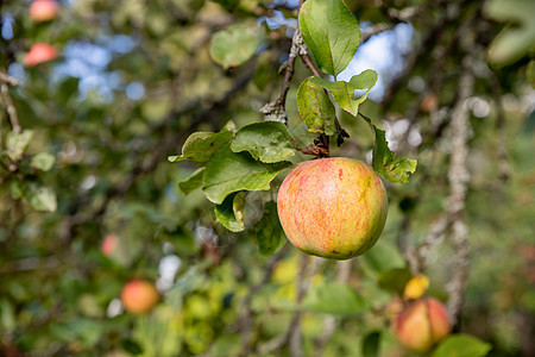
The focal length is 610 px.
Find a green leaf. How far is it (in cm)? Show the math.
Position in the image: (237, 174)
Edges: (202, 180), (290, 164)
Apparent size = √((290 − 202)² + (180 − 164)²) = 89 px
Physical size ≈ 6.4 cm
Distance = focal length × physical size ÷ apparent size = 610 × 6.4 ÷ 89 = 43.9 cm
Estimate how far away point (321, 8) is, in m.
0.422
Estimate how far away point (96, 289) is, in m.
0.888
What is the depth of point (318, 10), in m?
0.421
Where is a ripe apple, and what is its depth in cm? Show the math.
Position in the image: (333, 207)
Edges: (277, 201), (385, 213)
Apparent size = √((385 − 277)² + (213 − 201)²) = 109 px
Physical size ≈ 7.6 cm
Distance = focal length × physical size ÷ apparent size = 610 × 7.6 ÷ 109 = 42.5 cm
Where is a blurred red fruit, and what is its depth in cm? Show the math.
Position in the image: (422, 324)
Edges: (398, 340), (445, 308)
Apparent size = √((445 − 398)² + (340 − 308)²) = 57 px
Physical size ≈ 6.4 cm
Distance = focal length × physical size ÷ apparent size = 610 × 6.4 ÷ 57 = 68.5 cm
